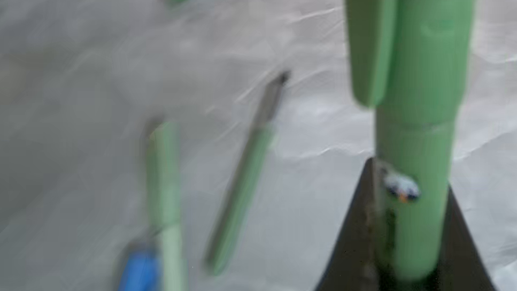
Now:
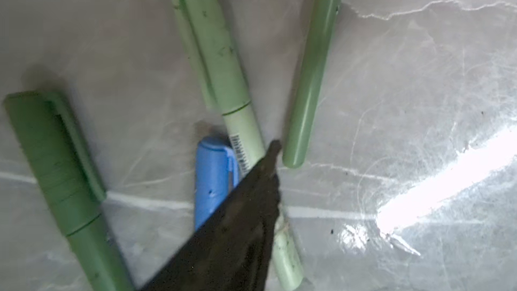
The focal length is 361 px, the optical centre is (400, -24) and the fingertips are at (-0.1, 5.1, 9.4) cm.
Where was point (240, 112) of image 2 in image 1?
[174, 229]
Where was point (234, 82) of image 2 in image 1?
[177, 203]
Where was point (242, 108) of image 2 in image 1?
[176, 226]
